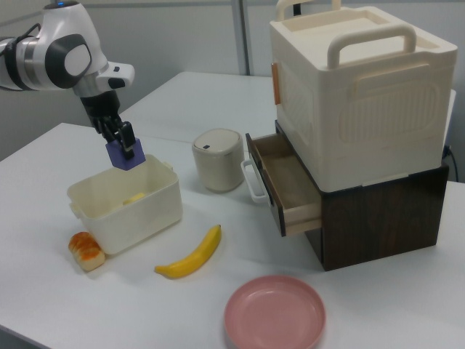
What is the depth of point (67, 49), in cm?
77.9
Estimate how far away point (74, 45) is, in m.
0.792
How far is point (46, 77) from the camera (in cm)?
77.7
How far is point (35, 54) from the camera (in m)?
0.766
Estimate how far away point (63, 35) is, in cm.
79.3
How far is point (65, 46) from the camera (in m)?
0.780
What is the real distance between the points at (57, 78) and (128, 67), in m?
0.180
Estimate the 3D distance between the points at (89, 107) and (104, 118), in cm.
4.9
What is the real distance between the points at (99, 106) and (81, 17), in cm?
18.3
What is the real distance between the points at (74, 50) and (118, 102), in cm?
18.7
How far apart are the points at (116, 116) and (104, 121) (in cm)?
4.3
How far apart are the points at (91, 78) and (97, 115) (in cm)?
8.8
